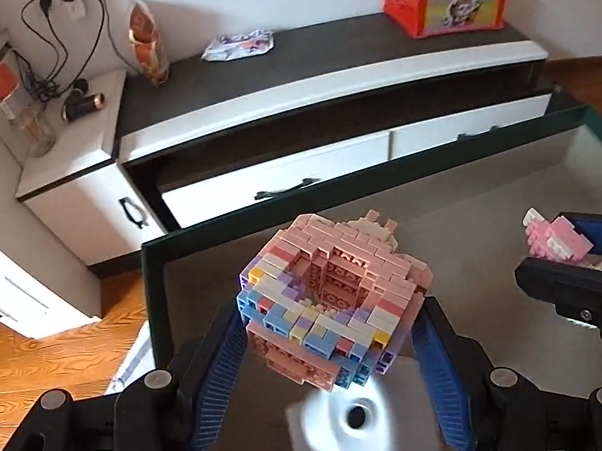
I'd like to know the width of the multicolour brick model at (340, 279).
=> approx. 50 mm
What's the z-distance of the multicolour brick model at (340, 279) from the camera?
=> approx. 112 mm
